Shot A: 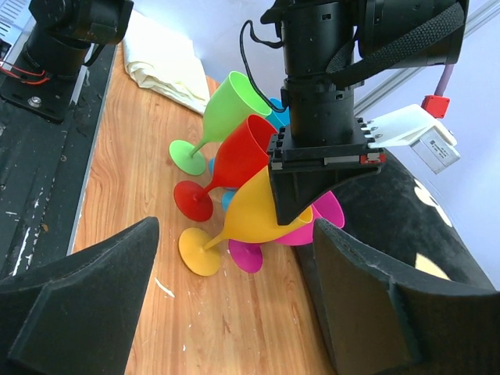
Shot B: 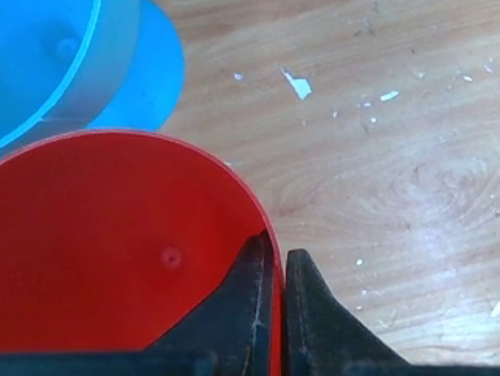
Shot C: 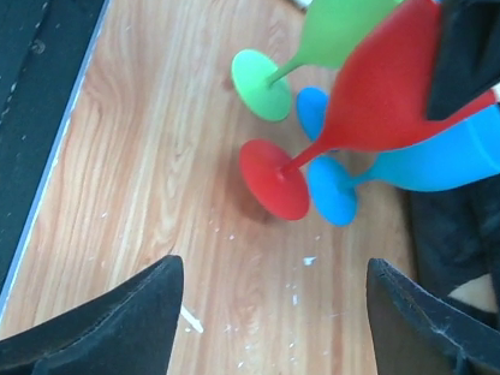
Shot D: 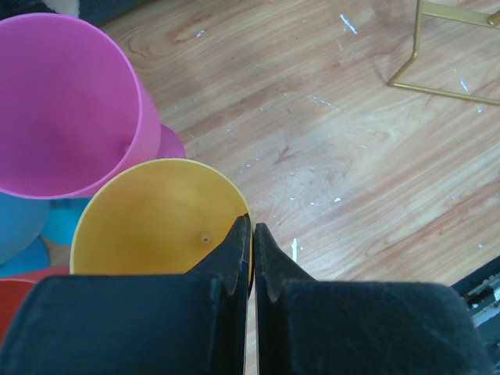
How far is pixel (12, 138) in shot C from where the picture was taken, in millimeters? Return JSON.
{"value_mm": 304}
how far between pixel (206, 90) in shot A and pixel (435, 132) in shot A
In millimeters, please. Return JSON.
{"value_mm": 518}
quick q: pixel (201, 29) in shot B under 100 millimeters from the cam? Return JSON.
{"value": false}
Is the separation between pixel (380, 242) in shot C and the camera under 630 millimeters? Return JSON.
{"value": true}
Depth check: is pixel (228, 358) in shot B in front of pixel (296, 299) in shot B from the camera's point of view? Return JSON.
{"value": true}
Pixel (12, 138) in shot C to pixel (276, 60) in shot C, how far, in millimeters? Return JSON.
{"value_mm": 272}
